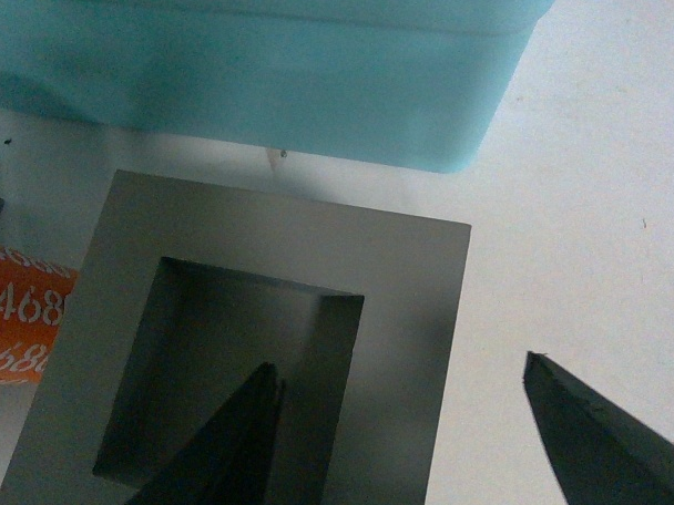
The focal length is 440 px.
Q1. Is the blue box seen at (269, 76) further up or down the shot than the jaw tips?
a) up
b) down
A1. a

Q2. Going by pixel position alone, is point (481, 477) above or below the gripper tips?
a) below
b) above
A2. a

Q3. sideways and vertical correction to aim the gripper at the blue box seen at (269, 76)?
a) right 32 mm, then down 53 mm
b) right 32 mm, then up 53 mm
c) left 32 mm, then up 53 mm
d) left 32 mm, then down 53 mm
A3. c

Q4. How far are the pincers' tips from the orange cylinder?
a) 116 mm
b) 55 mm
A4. a

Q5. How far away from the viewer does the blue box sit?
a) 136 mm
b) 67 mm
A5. a

